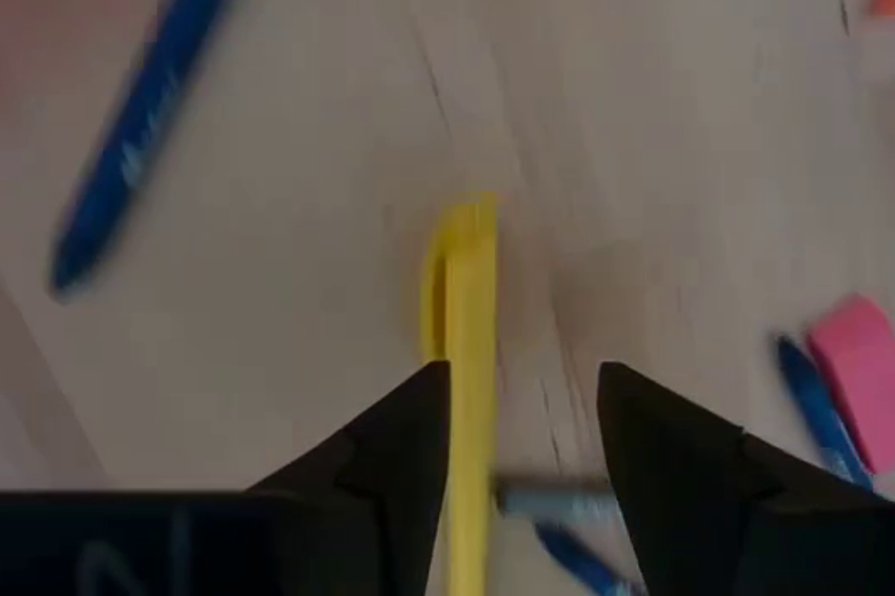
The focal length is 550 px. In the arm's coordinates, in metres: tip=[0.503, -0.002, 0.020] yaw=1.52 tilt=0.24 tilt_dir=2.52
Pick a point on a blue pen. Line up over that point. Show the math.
Blue pen: pixel (112, 183)
Going straight down, the gripper lands at: (513, 359)
Error right in the picture ≈ -0.082 m
Error up in the picture ≈ 0.042 m
Picture right, in the arm's axes = (cos(yaw), sin(yaw)) = (cos(1.52), sin(1.52)) = (0.051, 0.999)
Picture up, in the arm's axes = (-sin(yaw), cos(yaw)) = (-0.999, 0.051)
Move = error right × picture right + error up × picture up = -0.082 × (0.051, 0.999) + 0.042 × (-0.999, 0.051) = (-0.046, -0.080) m
Goal = tip + move = (0.503, -0.002) + (-0.046, -0.080) = (0.457, -0.082) m
Length of the move = √((-0.046)² + (-0.080)²) = 0.092 m
Lined up to begin with (within 0.02 m)? 0.092 ≥ 0.02, so no
